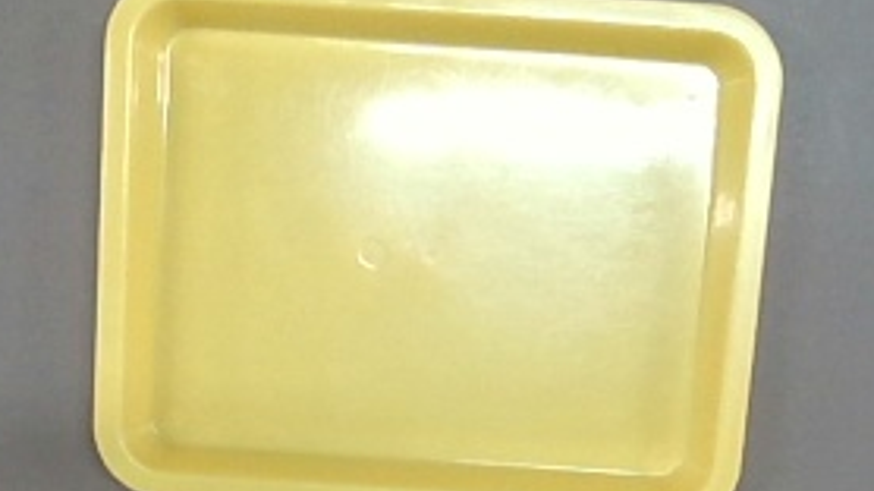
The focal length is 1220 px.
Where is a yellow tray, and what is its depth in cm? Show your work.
Pixel: (429, 243)
Edges: (101, 228), (759, 273)
Span in the image = sqrt((759 - 101)^2 + (273 - 228)^2) = 660 px
Actual span: about 33.3 cm
Depth = focal length * actual span / span in the image = 1220 * 33.3 / 660 = 61.6 cm
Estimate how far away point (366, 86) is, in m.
0.63
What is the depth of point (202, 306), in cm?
64.7
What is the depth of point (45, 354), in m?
0.65
